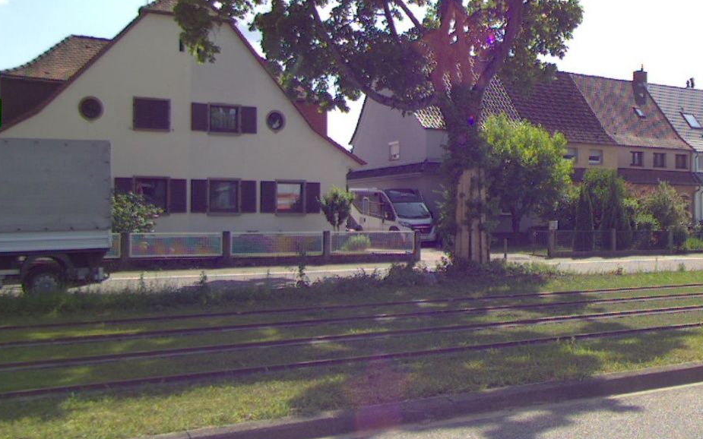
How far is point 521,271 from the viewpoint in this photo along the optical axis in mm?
16428

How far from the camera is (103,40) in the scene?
27.4 metres

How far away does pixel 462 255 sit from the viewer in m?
17.5

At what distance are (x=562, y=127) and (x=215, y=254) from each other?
2529 centimetres

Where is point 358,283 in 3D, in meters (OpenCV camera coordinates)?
(0.17, 1.18, 14.51)

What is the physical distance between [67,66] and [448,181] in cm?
1755

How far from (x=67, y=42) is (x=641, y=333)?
1065 inches

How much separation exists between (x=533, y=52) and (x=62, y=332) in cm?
1656

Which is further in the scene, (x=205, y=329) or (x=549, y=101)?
(x=549, y=101)

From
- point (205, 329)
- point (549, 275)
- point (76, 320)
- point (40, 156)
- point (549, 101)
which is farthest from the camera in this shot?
point (549, 101)

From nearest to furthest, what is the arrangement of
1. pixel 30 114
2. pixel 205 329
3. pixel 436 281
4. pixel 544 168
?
pixel 205 329
pixel 436 281
pixel 30 114
pixel 544 168

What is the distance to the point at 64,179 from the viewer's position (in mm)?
13983

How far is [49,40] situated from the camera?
30109mm

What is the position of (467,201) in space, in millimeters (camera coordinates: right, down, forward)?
(2763, -412, 17486)

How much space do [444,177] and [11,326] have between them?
10.3 meters

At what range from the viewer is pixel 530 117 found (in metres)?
41.5

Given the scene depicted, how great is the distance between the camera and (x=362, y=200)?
3721cm

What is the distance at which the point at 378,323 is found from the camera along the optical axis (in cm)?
1036

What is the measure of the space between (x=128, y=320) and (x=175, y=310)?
886 millimetres

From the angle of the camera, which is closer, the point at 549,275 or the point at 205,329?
the point at 205,329

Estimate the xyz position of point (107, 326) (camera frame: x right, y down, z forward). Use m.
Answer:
(-3.24, 1.38, 10.66)

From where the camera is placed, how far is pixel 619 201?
2970 cm
